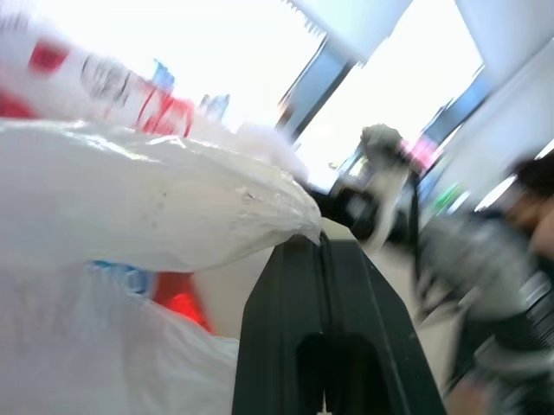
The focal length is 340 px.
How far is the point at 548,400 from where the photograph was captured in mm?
299

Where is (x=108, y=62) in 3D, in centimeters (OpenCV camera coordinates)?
(-13.1, -11.3, 26.4)

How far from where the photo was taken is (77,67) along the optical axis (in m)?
0.258

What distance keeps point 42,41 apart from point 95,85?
4.9 cm

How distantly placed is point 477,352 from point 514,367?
1.23 inches

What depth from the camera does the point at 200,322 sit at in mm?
249

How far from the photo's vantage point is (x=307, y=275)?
0.235 feet

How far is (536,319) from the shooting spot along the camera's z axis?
29.2cm

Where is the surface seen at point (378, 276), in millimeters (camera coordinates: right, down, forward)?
(21, 14, 70)

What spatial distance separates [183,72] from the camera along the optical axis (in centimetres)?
57.1

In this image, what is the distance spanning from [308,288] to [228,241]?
30 millimetres

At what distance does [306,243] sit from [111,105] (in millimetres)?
244

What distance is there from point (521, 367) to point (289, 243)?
0.341 metres

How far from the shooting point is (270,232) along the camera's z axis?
0.285ft

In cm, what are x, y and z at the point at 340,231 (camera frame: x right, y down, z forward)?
(1.6, 0.6, 8.4)

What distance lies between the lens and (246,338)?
6.3cm

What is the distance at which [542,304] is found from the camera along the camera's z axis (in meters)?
0.292
